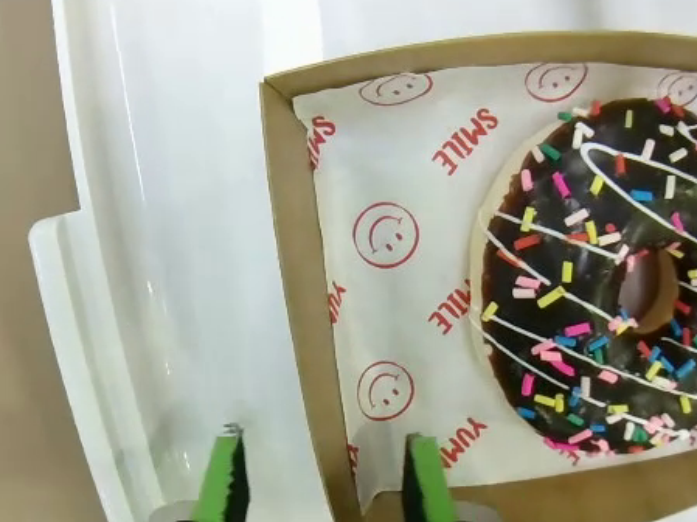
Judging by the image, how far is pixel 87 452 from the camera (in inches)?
5.56

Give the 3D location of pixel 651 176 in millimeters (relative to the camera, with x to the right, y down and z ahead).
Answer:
(69, -20, 116)

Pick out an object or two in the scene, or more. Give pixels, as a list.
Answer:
- sprinkled chocolate donut [634, 277]

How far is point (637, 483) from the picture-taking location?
152 mm

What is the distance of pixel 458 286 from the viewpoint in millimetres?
158

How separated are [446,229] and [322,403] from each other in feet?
0.19

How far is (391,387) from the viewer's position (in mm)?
162

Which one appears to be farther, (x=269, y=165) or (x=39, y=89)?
(x=39, y=89)

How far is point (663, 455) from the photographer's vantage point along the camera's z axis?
159 millimetres

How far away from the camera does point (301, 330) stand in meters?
0.13

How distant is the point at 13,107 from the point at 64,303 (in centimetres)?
7.1

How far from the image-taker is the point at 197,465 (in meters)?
0.16

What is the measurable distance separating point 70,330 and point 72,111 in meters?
0.06

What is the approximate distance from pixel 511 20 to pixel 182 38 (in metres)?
0.09

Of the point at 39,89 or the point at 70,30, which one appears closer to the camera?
the point at 70,30

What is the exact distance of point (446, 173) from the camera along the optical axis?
0.504ft

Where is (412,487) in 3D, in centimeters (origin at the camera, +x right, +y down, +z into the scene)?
(1.6, 5.5, 13.0)
